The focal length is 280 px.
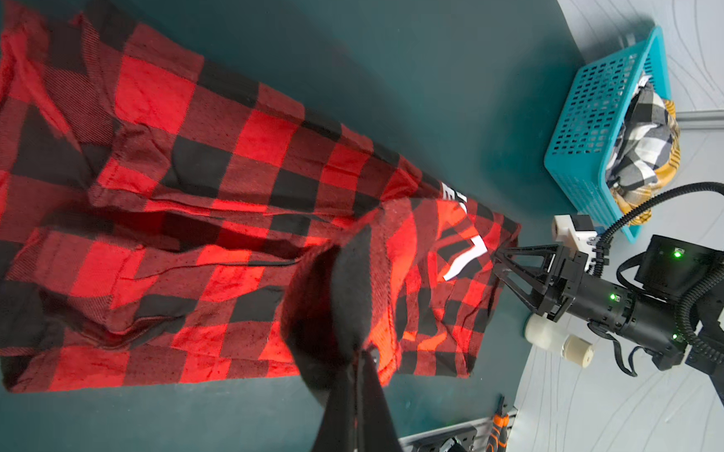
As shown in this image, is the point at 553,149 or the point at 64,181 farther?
the point at 553,149

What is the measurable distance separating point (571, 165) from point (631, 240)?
0.272 metres

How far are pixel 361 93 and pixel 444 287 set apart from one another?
0.278 metres

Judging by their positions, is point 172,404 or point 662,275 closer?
point 172,404

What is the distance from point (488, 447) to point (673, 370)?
0.379 metres

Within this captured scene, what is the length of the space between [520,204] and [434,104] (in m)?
0.282

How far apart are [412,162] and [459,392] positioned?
0.428 metres

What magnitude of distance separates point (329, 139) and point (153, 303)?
189mm

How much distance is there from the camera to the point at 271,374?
0.282 metres

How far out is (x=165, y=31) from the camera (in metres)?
0.187

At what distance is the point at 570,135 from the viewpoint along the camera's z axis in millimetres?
487

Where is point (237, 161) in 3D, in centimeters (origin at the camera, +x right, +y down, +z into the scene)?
(-10.2, -4.9, 22.2)

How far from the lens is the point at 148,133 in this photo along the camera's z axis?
7.56 inches

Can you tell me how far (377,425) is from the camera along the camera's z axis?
67mm

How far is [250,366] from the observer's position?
26.4cm

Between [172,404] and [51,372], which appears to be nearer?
[51,372]

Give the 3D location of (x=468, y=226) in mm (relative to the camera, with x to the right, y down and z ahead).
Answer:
(143, 0, 382)

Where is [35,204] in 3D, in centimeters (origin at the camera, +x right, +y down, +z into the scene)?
(-20.5, -1.3, 16.9)

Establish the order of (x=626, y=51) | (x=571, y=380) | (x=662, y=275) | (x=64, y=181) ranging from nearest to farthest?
(x=64, y=181) < (x=662, y=275) < (x=626, y=51) < (x=571, y=380)

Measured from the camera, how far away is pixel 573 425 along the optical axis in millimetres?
625

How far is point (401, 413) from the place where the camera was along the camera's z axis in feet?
1.452

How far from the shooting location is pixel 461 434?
561 millimetres

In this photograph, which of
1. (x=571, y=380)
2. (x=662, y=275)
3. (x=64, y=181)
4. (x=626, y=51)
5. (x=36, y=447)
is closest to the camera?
(x=64, y=181)
